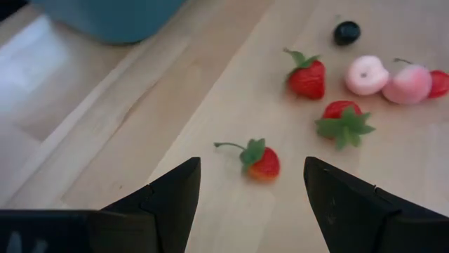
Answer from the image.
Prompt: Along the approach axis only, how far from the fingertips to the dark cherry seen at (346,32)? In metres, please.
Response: 0.147

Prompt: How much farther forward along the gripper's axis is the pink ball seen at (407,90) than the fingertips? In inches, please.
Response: 3.6

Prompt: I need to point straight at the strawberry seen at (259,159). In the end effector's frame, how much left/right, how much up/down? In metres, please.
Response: 0.014 right, 0.022 down

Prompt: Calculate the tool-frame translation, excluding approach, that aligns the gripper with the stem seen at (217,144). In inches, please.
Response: 0.7 left, 0.8 down

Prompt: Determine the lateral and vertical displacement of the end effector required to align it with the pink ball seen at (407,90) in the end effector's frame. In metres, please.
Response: 0.142 right, 0.021 up

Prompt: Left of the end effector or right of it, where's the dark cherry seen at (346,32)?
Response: right

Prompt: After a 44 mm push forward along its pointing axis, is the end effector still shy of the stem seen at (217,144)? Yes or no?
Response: Yes.

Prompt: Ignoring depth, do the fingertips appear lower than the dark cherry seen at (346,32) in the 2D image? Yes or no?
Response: Yes.

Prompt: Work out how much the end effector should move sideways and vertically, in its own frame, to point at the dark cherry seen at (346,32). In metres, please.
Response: 0.109 right, 0.069 up

